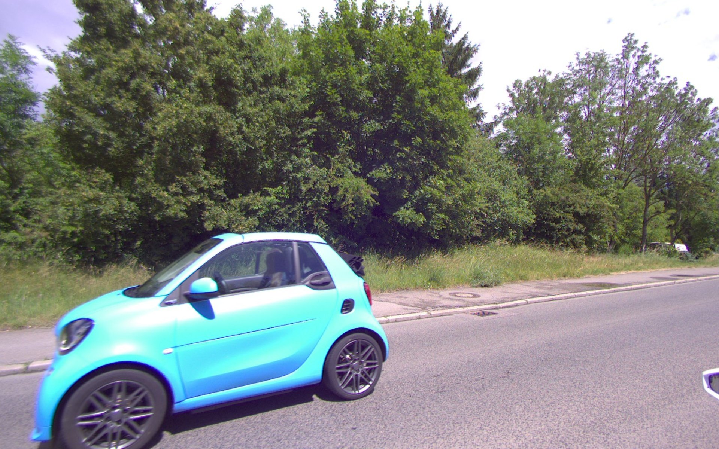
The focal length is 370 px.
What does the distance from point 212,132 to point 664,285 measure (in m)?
14.2

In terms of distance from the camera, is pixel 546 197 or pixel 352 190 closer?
pixel 352 190

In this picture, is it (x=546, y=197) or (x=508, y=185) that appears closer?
(x=508, y=185)

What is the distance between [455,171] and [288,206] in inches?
314

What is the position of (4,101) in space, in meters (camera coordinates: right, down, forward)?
(-9.67, -3.26, 9.96)

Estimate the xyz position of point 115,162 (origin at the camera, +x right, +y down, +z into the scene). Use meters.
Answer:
(-7.54, -1.90, 11.26)

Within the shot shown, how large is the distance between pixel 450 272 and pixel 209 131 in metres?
7.78

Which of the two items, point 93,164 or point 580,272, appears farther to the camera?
point 580,272

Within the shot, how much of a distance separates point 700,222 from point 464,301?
31.9 m

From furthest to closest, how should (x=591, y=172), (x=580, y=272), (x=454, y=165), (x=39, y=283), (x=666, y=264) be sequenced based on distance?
1. (x=591, y=172)
2. (x=666, y=264)
3. (x=454, y=165)
4. (x=580, y=272)
5. (x=39, y=283)

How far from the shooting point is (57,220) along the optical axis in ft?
30.4

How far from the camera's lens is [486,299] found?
8561mm

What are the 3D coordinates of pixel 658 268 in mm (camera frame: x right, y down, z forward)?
(13111, 1737, 16311)

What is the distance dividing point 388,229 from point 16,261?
11407 mm

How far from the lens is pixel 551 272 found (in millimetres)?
13148

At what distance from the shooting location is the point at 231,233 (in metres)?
12.2

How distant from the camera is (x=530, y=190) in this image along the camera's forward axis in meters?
20.0

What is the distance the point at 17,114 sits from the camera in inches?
356

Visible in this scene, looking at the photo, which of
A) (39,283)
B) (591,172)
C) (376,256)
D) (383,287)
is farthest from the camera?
(591,172)

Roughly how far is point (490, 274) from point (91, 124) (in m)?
11.3

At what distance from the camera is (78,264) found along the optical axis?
9426 millimetres

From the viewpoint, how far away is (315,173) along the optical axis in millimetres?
12228

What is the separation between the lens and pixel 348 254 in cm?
386
